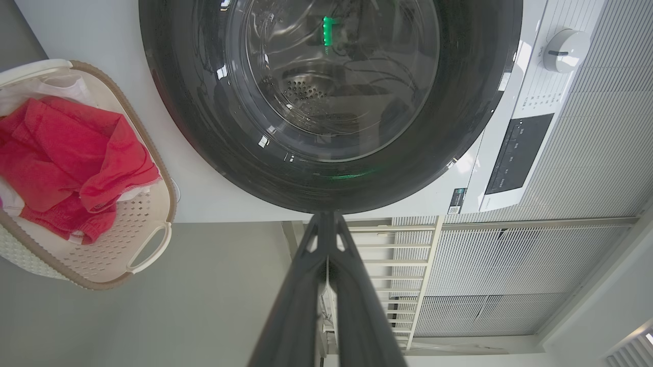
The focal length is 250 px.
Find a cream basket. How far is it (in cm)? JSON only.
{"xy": [96, 265], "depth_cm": 36.2}
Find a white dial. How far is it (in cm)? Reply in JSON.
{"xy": [568, 47], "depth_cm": 33.8}
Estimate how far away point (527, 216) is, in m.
1.49
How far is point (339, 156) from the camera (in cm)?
44.5
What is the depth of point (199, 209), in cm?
51.2
